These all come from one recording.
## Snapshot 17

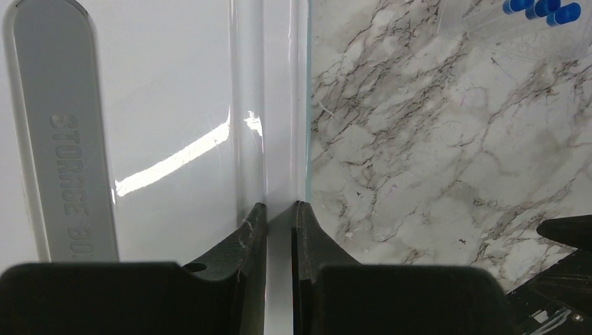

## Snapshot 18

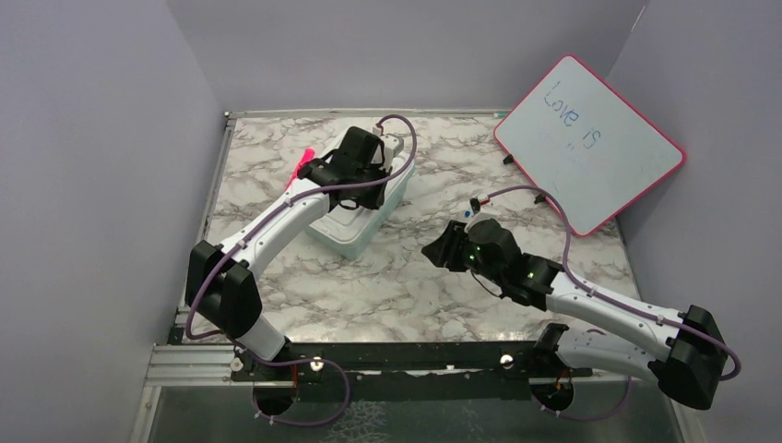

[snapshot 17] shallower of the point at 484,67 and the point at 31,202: The point at 31,202
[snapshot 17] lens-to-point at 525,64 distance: 309 mm
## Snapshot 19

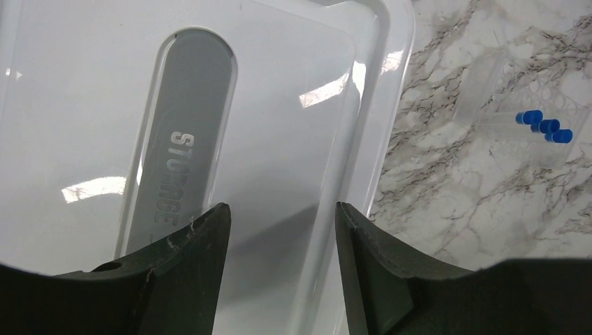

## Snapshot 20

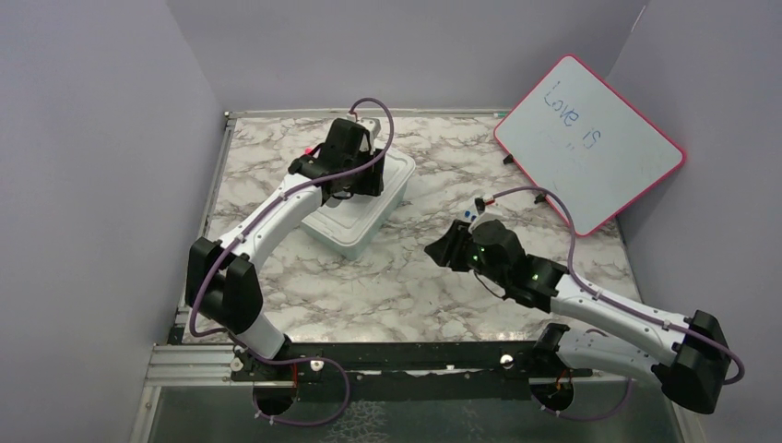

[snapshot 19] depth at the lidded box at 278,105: 151 mm
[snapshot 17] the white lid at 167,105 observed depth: 132 mm
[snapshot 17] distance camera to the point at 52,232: 138 mm
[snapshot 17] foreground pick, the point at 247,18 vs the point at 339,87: The point at 247,18
